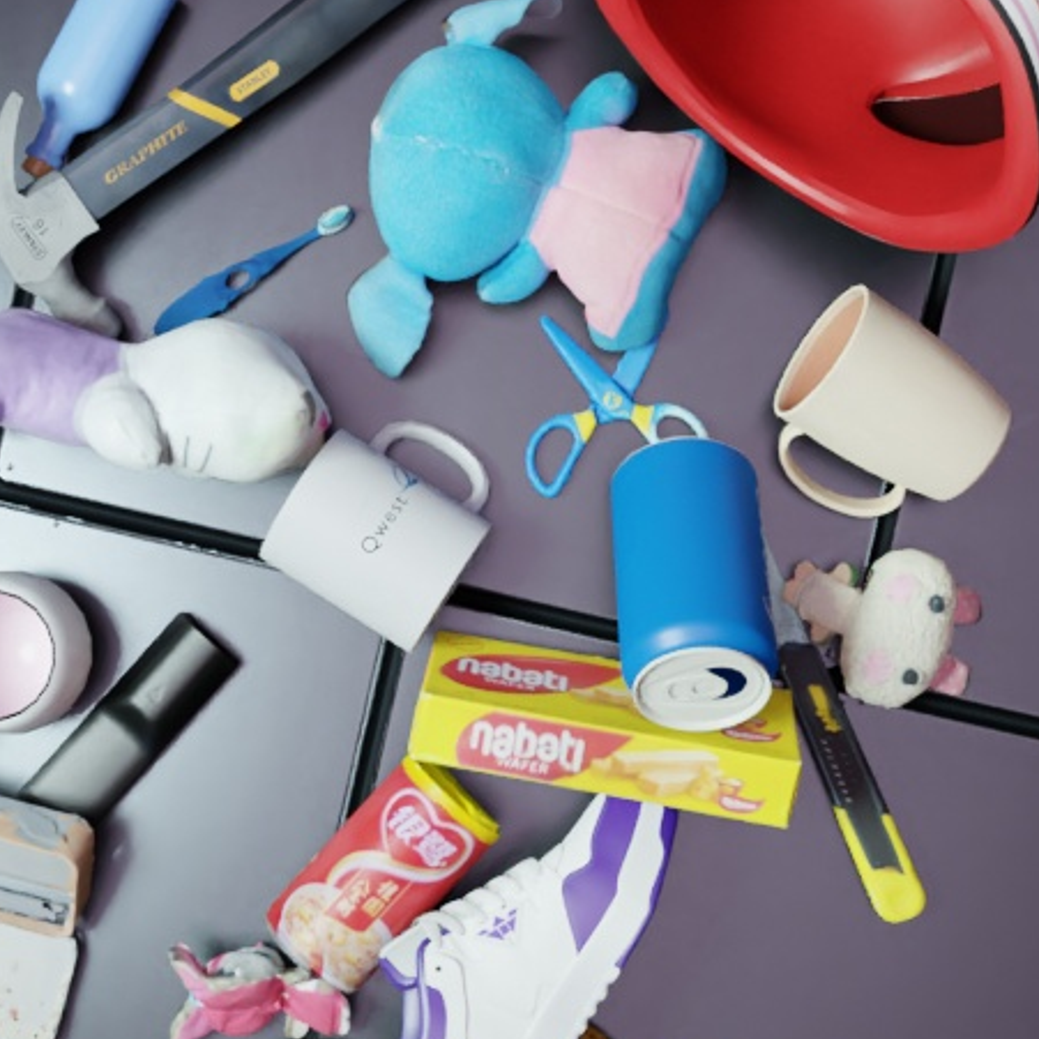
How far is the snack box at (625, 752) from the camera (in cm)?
112.4
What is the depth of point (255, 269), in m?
1.177
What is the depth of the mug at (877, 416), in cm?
113.2
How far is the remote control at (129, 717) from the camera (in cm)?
118.2
